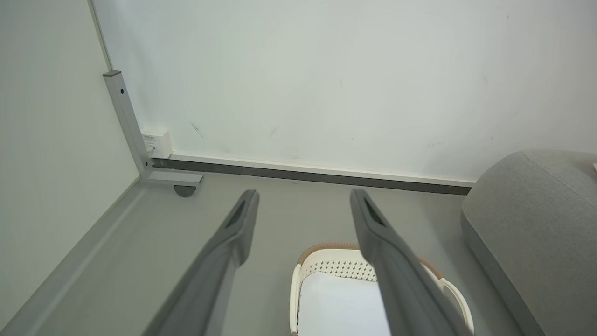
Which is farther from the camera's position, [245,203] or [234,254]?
[245,203]

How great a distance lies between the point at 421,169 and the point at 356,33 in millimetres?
544

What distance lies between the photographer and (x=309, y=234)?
69.1 centimetres

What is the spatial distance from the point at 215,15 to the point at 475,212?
0.896 m

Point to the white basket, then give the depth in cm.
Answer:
(327, 271), 51.7 cm

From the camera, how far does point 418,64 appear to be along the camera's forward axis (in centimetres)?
64.9

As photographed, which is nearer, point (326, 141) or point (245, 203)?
point (245, 203)

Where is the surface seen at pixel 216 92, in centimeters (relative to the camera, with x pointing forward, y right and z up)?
(71.6, -26.5, 27.2)

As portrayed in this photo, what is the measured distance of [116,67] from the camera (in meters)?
0.676

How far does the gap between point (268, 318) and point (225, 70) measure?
679 mm

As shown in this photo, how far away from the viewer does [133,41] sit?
0.633 m

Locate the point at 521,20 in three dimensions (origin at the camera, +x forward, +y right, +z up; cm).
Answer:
(56.7, 59.8, 42.4)

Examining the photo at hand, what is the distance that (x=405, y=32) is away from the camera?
60.3 centimetres

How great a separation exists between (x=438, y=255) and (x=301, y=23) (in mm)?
775

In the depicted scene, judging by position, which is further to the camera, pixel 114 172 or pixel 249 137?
pixel 249 137

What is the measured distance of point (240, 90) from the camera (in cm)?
71.0

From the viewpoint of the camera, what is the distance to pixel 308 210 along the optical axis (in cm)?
77.6

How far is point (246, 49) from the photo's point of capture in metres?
0.640
